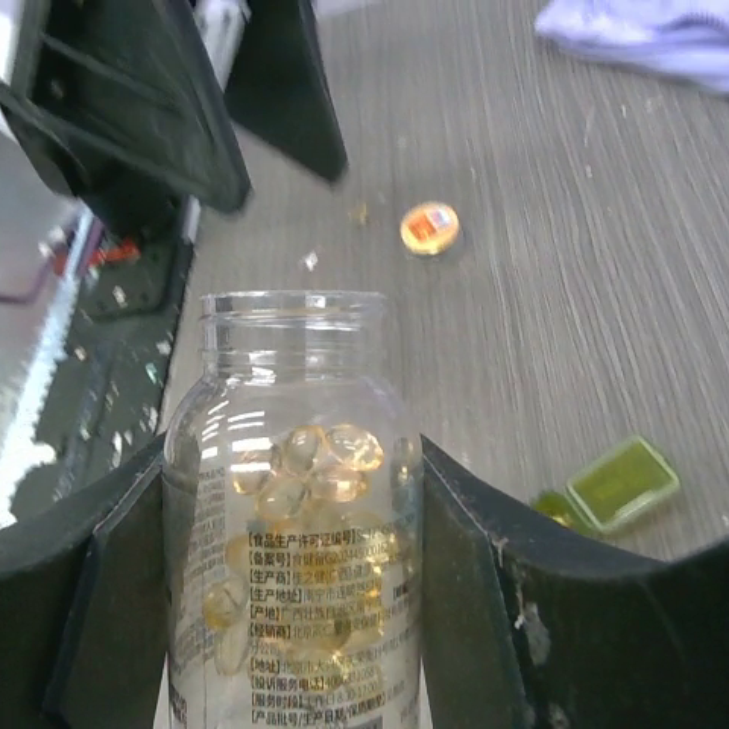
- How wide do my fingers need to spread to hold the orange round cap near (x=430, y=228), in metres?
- 0.038 m
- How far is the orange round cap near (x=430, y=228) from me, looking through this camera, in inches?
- 15.0 in
